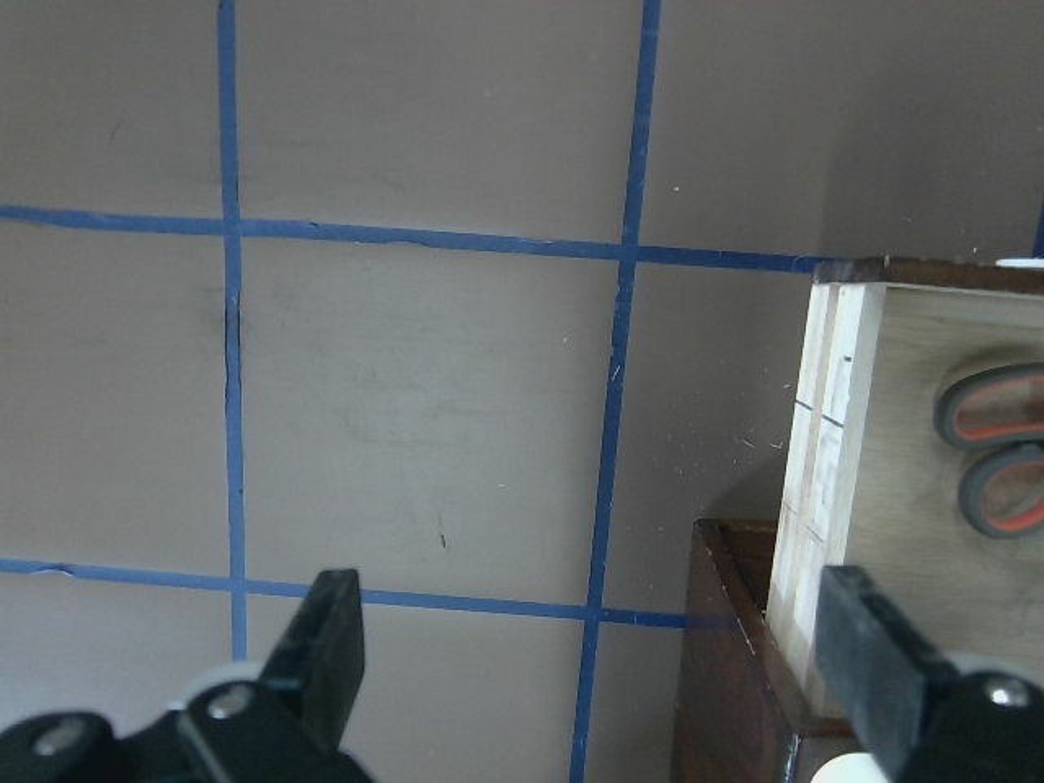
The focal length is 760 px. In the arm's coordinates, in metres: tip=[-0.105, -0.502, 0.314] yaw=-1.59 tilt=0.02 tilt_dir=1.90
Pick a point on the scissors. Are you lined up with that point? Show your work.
Scissors: pixel (990, 411)
Going straight down, the gripper lands at: (576, 343)
Gap right in the picture: about 0.186 m
Gap up in the picture: about -0.015 m
Picture right, in the arm's axes = (cos(yaw), sin(yaw)) = (cos(-1.59), sin(-1.59)) = (-0.019, -1.000)
Picture up, in the arm's axes = (-sin(yaw), cos(yaw)) = (1.000, -0.019)
Move = gap right * picture right + gap up * picture up = 0.186 * (-0.019, -1.000) + (-0.015) * (1.000, -0.019) = (-0.019, -0.186) m
Goal = tip + move = (-0.105, -0.502) + (-0.019, -0.186) = (-0.124, -0.688) m
Length of the move = sqrt((-0.019)^2 + (-0.186)^2) = 0.187 m
Lined up (within 0.02 m)? 0.187 >= 0.02, so no
